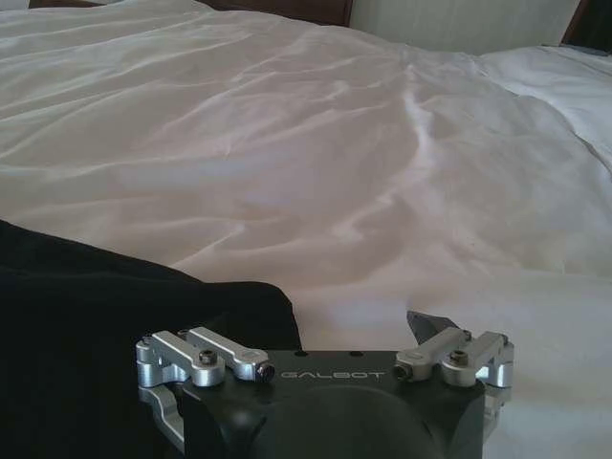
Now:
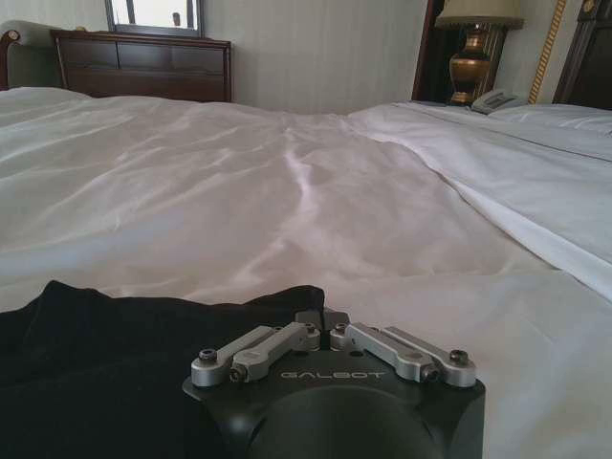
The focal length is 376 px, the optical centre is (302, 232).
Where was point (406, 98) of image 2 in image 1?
[555, 40]
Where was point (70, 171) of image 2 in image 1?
[188, 87]
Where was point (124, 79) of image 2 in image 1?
out of view
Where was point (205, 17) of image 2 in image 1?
out of view
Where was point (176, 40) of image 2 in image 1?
out of view
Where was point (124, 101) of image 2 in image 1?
[244, 17]
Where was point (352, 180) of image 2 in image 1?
[478, 138]
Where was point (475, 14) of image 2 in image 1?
out of view
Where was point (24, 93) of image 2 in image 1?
[154, 0]
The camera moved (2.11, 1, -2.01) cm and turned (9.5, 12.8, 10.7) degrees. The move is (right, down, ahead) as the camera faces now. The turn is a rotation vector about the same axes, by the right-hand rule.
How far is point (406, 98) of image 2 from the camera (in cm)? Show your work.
Match in image 1: (555, 40)
Lens distortion: small
Corrected for the turn = (555, 40) rotated by (-9.5, -12.8, -10.7) degrees = (409, 99)
Shift in x = 409 − 406 = 3 px, too small to triangulate
Depth by eye ≈ 327.5 cm
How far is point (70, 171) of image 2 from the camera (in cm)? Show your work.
Match in image 1: (188, 87)
Lens distortion: small
Corrected for the turn = (188, 87) rotated by (-9.5, -12.8, -10.7) degrees = (74, 176)
Shift in y = 176 − 171 = 5 px, too small to triangulate
Depth by eye ≈ 49.4 cm
